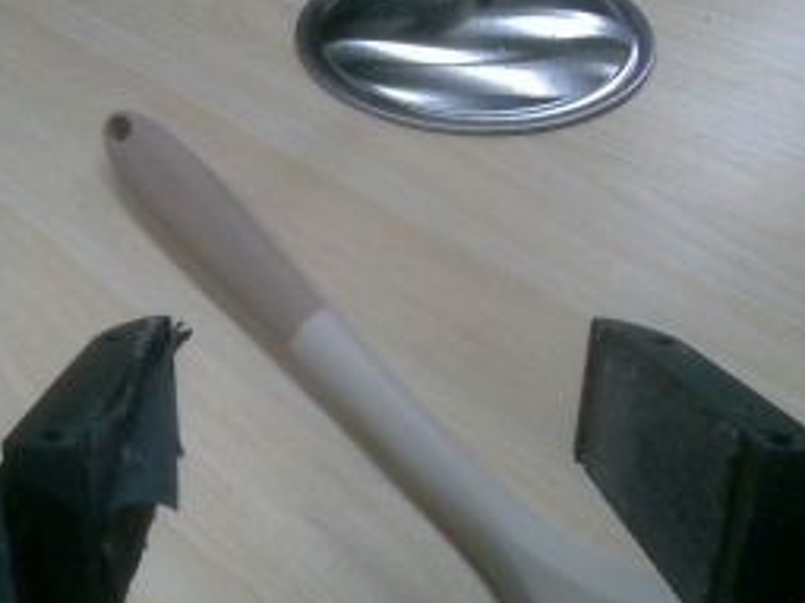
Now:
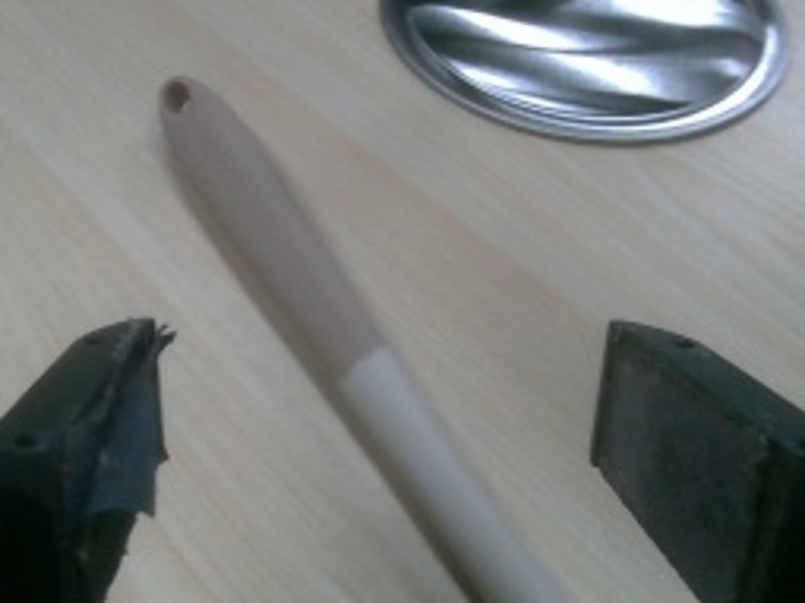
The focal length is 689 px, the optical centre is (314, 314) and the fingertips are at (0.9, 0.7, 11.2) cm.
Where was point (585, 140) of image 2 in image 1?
[487, 132]
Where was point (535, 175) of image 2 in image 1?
[447, 164]
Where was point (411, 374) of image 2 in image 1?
[358, 335]
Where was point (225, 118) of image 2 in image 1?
[166, 140]
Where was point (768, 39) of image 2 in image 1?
[636, 41]
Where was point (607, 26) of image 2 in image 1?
[497, 43]
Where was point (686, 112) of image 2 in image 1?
[572, 100]
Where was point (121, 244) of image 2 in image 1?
[79, 260]
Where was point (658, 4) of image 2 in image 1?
[539, 23]
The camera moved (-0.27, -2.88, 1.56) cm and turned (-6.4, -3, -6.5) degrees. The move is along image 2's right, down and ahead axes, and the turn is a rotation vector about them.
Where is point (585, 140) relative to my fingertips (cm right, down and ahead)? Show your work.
In image 1: (487, 132)
Lens distortion: small
Without the rotation = (487, 132) rotated by (6.4, 3, 6.5) degrees = (558, 68)
Shift in y = 68 - 140 = -72 px
Pixels from centre = 68 - 314 = -246 px
Depth = (focal length * move down - pixels from centre * move ahead) / shift = (689 * (-2.88) - (-246) * 1.56) / (-72) = (-1984.32 - (-383.76)) / (-72) = -1600.56 / (-72) = 22.2 cm
Right of the camera = (x - centre x) * depth / focal length = (585 - 314) * 22.2 / 689 = 8.7 cm
Down from the camera = (y - centre y) * depth / focal length = (140 - 314) * 22.2 / 689 = -5.6 cm
From the fingertips = (right, down, depth) - fingertips = (8.7, -5.6, 22.2) - (0.9, 0.7, 11.2) = (7.8, -6.3, 11.0) cm
Would closing now pinch that exact spot? no
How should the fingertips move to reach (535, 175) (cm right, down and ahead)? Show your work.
In image 1: (447, 164)
Lens distortion: small
Without the rotation = (447, 164) rotated by (6.4, 3, 6.5) degrees = (511, 98)
Shift in y = 98 - 175 = -77 px
Pixels from centre = 98 - 314 = -216 px
Depth = (focal length * move down - pixels from centre * move ahead) / shift = (689 * (-2.88) - (-216) * 1.56) / (-77) = (-1984.32 - (-336.96)) / (-77) = -1647.36 / (-77) = 21.4 cm
Right of the camera = (x - centre x) * depth / focal length = (535 - 314) * 21.4 / 689 = 6.9 cm
Down from the camera = (y - centre y) * depth / focal length = (175 - 314) * 21.4 / 689 = -4.3 cm
From the fingertips = (right, down, depth) - fingertips = (6.9, -4.3, 21.4) - (0.9, 0.7, 11.2) = (6.0, -5.0, 10.2) cm
Would closing now pinch that exact spot? no
